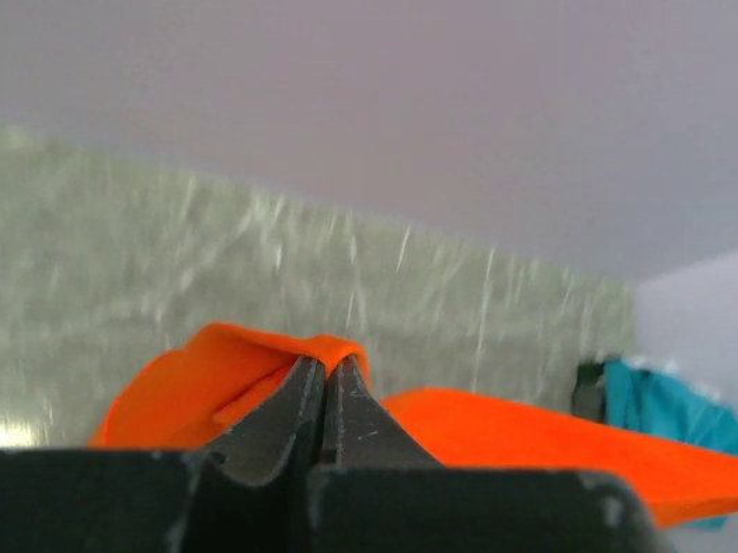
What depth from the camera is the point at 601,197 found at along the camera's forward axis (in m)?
0.677

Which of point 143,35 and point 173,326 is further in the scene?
point 173,326

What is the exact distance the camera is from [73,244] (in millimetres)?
498

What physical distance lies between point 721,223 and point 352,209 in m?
0.506

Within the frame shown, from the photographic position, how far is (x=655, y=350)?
0.944 metres

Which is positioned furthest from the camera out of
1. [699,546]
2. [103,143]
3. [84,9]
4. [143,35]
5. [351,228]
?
[699,546]

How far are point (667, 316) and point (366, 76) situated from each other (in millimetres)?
734

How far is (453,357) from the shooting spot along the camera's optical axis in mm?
709

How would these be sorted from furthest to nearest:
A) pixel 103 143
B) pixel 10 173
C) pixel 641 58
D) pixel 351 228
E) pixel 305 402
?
pixel 351 228, pixel 103 143, pixel 10 173, pixel 641 58, pixel 305 402

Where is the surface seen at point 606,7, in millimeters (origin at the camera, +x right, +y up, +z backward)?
(171, 194, -402)

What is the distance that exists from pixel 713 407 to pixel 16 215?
89.7cm

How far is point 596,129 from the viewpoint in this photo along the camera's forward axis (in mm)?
544

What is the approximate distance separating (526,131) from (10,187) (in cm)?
48.4

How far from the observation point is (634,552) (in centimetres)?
3.0

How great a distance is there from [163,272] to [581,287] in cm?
65.8

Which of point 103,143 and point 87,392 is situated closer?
point 87,392

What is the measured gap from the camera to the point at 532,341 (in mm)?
798

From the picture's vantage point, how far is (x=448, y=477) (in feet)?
0.107

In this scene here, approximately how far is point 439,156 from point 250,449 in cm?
53.4

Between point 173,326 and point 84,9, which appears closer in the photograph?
point 84,9

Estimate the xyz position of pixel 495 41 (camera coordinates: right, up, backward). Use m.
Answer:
(0.098, 0.181, -0.430)

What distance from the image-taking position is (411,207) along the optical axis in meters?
0.688

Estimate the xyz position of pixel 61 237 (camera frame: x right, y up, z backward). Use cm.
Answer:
(-28.2, 3.6, -49.4)
